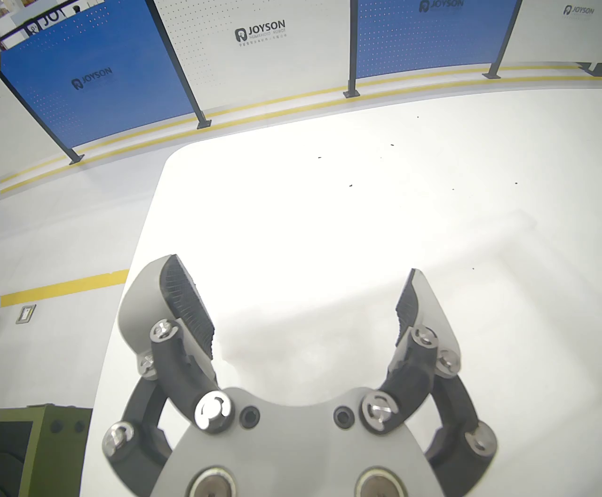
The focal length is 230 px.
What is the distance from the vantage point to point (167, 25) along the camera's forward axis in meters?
1.568

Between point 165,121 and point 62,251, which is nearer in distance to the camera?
point 62,251

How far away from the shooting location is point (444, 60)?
6.689 feet

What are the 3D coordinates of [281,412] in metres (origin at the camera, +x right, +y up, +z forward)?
(-0.004, -0.042, 0.059)

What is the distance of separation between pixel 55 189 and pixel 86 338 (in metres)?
1.928

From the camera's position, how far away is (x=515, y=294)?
0.174 metres

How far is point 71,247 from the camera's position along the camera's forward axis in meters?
1.505

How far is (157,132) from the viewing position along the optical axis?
2.228 metres

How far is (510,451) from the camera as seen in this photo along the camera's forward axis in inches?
4.55

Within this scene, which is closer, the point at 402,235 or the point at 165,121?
the point at 402,235

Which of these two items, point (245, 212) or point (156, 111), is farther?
point (156, 111)

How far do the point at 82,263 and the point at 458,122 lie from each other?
1.973 m

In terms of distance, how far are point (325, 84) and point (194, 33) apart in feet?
3.869

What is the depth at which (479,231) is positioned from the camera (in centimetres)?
22.1

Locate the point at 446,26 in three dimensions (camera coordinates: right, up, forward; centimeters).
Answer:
(133.2, 207.2, 179.6)

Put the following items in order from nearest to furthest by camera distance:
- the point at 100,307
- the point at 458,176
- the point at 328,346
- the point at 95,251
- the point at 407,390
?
the point at 407,390 < the point at 328,346 < the point at 458,176 < the point at 100,307 < the point at 95,251

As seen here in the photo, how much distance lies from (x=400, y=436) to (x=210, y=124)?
8.766ft

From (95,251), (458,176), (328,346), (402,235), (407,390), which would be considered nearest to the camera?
(407,390)

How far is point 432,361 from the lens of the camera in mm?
76

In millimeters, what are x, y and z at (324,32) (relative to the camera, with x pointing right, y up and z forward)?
(233, 1888, 1771)

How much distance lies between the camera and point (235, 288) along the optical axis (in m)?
0.221

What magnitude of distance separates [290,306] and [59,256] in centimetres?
208.2

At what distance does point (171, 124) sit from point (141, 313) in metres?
2.822
